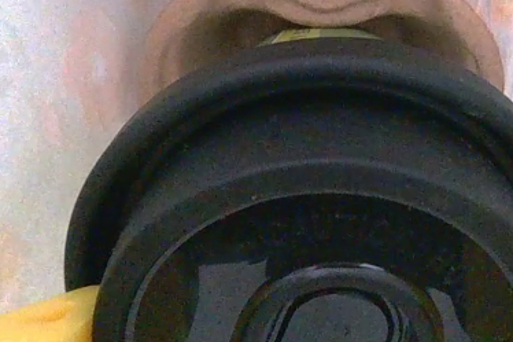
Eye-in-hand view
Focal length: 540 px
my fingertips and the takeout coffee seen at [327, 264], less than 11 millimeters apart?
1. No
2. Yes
1
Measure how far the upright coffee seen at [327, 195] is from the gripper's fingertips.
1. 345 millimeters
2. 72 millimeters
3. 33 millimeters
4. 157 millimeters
3
